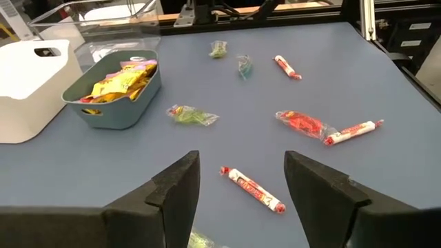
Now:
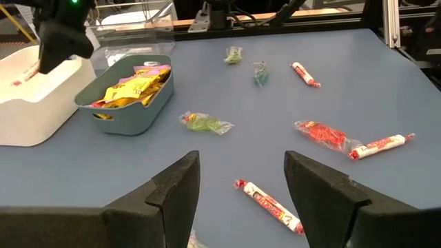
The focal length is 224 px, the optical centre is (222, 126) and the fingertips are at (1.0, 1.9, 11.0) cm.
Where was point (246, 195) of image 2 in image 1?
[230, 181]
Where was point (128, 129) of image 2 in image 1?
[117, 123]
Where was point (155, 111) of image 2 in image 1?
[143, 105]
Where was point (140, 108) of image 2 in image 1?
[128, 102]
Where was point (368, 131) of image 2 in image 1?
[343, 119]
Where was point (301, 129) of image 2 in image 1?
[281, 118]
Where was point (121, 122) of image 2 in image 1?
[110, 117]
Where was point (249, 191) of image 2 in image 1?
[233, 177]
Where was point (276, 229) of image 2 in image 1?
[258, 210]
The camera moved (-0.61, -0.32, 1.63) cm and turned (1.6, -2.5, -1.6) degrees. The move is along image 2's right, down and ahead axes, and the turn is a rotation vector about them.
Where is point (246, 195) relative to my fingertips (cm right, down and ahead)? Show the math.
Match in image 1: (230, 181)
Lens distortion: small
Corrected for the turn = (230, 181) rotated by (-1.6, 2.5, 1.6) degrees = (238, 188)
Shift in x = 238 − 246 = -8 px, too small to triangulate
Estimated depth ≈ 23.5 cm
Right of the camera ≈ 2.5 cm
Down from the camera ≈ 7.4 cm
Offset = (right, down, depth) − fingertips = (2.5, 7.4, 23.5) − (1.0, 1.9, 11.0) = (1.5, 5.5, 12.5) cm
Between the fingers? no
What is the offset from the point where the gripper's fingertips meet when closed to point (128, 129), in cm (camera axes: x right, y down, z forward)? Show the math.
Match in image 1: (117, 123)
Lens distortion: small
Corrected for the turn = (117, 123) rotated by (-1.6, 2.5, 1.6) degrees = (129, 127)
Shift in y = 127 − 129 = -2 px, too small to triangulate
Estimated depth ≈ 31.2 cm
Right of the camera = (x − centre x) × depth ÷ focal length = (128 − 222) × 31.2 ÷ 224 = -13.1 cm
Down from the camera = (y − centre y) × depth ÷ focal length = (129 − 126) × 31.2 ÷ 224 = 0.4 cm
Offset = (right, down, depth) − fingertips = (-13.1, 0.4, 31.2) − (1.0, 1.9, 11.0) = (-14.1, -1.5, 20.2) cm
Between the fingers? no
